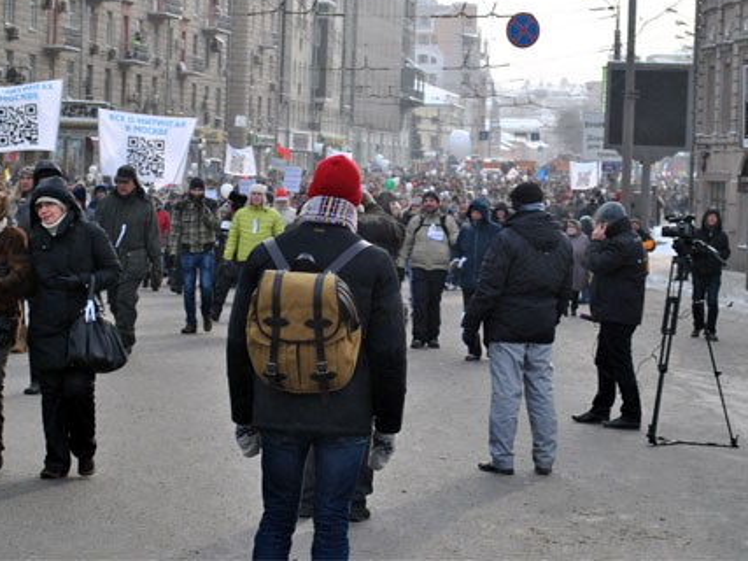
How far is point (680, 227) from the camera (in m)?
10.977
